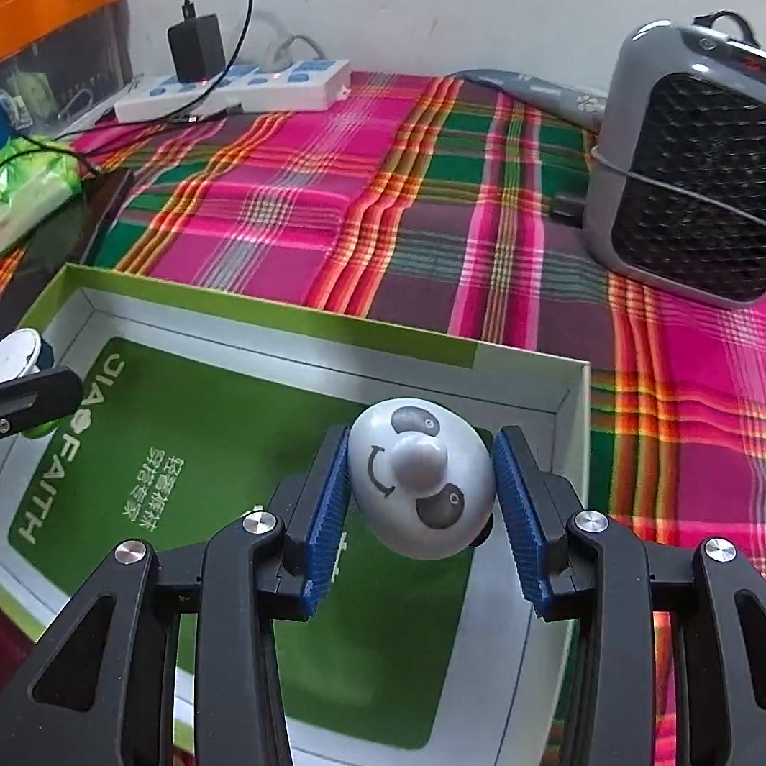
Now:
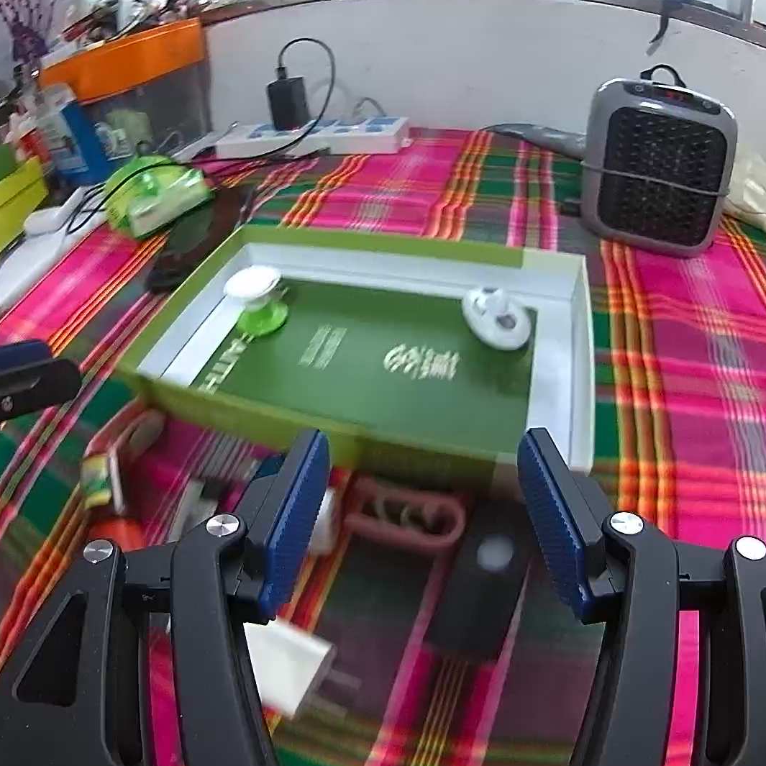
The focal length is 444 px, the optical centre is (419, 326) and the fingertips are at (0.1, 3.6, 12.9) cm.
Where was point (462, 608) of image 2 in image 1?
out of view
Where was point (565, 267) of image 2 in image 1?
[548, 372]
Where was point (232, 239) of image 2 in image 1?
[58, 281]
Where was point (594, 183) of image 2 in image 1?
[612, 191]
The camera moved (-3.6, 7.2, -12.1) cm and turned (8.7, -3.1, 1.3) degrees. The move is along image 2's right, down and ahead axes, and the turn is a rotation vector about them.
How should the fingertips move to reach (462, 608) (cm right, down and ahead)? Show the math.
In image 1: out of view, so can't triangulate
Estimated depth ≈ 12.9 cm
Right of the camera ≈ 1.5 cm
Down from the camera ≈ 9.6 cm
From the fingertips = (right, down, depth) - fingertips = (1.5, 9.6, 12.9) - (0.1, 3.6, 12.9) = (1.4, 6.0, 0.0) cm
If I closed now, would that point be between the fingertips? no
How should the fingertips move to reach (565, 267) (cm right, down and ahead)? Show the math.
In image 1: (548, 372)
Lens distortion: small
Without the rotation = (548, 372) rotated by (-8.7, 3.1, -1.3) degrees = (580, 440)
Disparity in y = 440 - 267 = 173 px
Pixels from centre = 440 - 326 = 114 px
Depth = (focal length * move down - pixels from centre * move ahead) / disparity = (444 * 7.2 - 114 * (-12.1)) / 173 = (3196.8 - (-1379.4)) / 173 = 4576.2 / 173 = 26.5 cm
Right of the camera ≈ 9.1 cm
Down from the camera ≈ -3.7 cm
From the fingertips = (right, down, depth) - fingertips = (9.1, -3.7, 26.5) - (0.1, 3.6, 12.9) = (9.0, -7.3, 13.6) cm
If I closed now, would that point be between the fingertips? no
